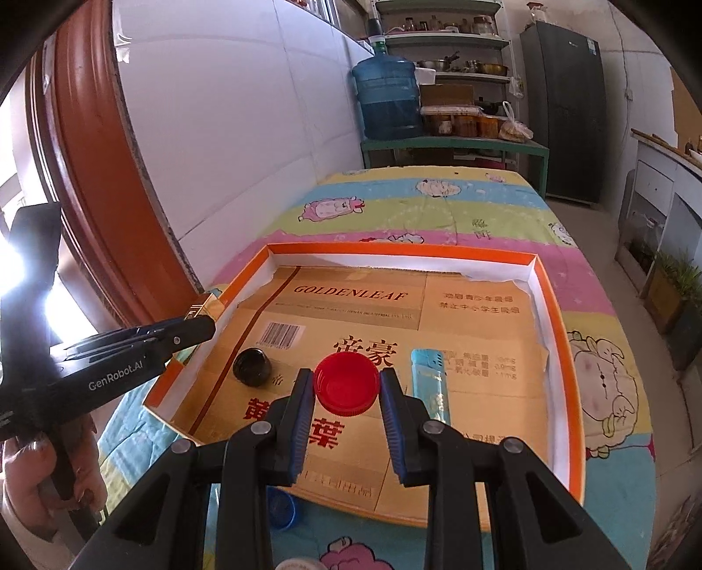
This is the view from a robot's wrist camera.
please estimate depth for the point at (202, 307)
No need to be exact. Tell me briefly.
The point at (202, 307) sits about 0.19 m away.
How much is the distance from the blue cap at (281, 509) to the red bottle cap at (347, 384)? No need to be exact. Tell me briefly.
~0.09 m
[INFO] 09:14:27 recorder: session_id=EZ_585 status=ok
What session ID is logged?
The logged session ID is EZ_585.
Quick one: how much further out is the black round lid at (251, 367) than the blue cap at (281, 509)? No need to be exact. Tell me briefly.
The black round lid at (251, 367) is 0.08 m farther back.
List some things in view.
Bottle caps, shallow box, water jug, fridge, shelves
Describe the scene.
A black gripper holds a red cap above a shallow box lined with printed cardboard. The box sits on a table with a colorful striped cartoon cloth. Behind it are a large water jug, shelves of kitchen items and a dark fridge.
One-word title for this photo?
Gripping
